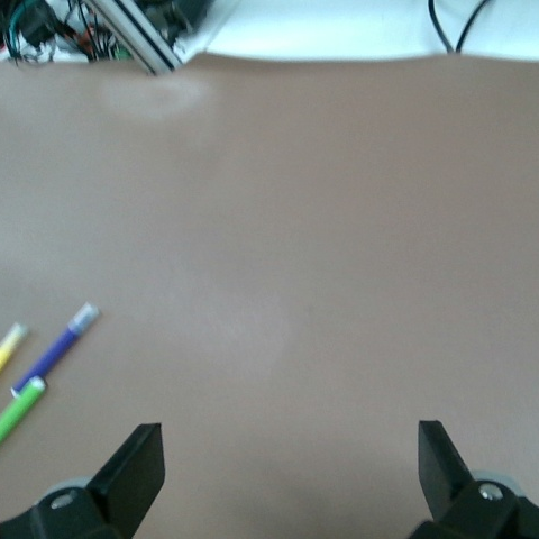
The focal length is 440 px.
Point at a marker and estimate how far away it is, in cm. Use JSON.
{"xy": [88, 313], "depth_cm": 50.8}
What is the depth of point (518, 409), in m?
0.296
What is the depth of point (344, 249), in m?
0.413
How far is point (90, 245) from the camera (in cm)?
58.2
